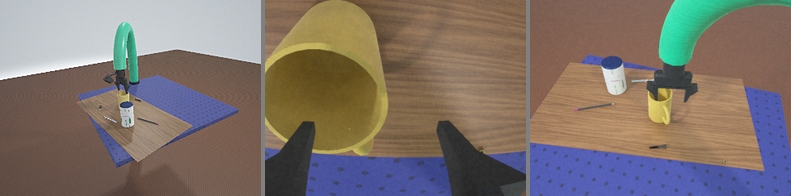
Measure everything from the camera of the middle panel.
Estimate the true distance between the mug at pixel (326, 80) and the spot at pixel (301, 119). Answer in inches. Just the number.
Answer: 2.3
Which is more close to camera, the spot at pixel (417, 138) or the mug at pixel (326, 80)?
Answer: mug at pixel (326, 80)
what depth is the spot at pixel (508, 76) at
Answer in inches. Just the number.
Answer: 9.4
What's the camera's distance to the spot at pixel (501, 104), in inches? Just the number.
Answer: 10.3
Which is closer: the spot at pixel (301, 119), the spot at pixel (425, 71)?
Answer: spot at pixel (301, 119)
